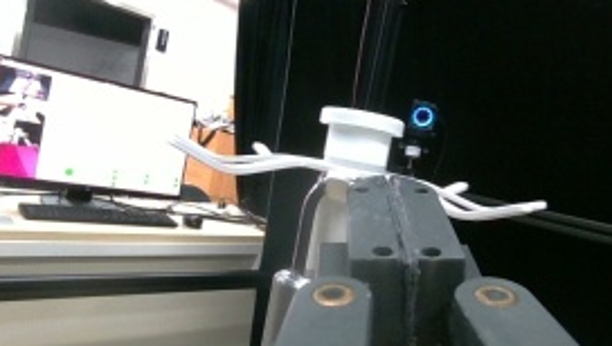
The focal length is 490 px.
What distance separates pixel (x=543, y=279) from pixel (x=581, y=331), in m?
The actual distance between pixel (x=543, y=279) and pixel (x=581, y=331) is close to 0.13m.
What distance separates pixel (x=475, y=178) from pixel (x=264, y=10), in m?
The actual distance between pixel (x=475, y=178) and pixel (x=264, y=10) is close to 0.99m.
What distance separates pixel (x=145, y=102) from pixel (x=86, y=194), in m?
The actual distance between pixel (x=145, y=102) and pixel (x=86, y=194) is close to 0.36m.
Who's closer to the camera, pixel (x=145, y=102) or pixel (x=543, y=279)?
For pixel (x=145, y=102) versus pixel (x=543, y=279), closer to the camera is pixel (x=543, y=279).
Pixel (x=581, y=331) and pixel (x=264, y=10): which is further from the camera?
When pixel (x=581, y=331) and pixel (x=264, y=10) are compared by camera distance, the farther is pixel (x=264, y=10).
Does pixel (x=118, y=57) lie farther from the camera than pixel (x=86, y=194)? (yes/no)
yes
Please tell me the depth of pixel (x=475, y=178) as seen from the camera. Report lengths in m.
Judging by eye, pixel (x=475, y=178) is 1.17m from the camera.
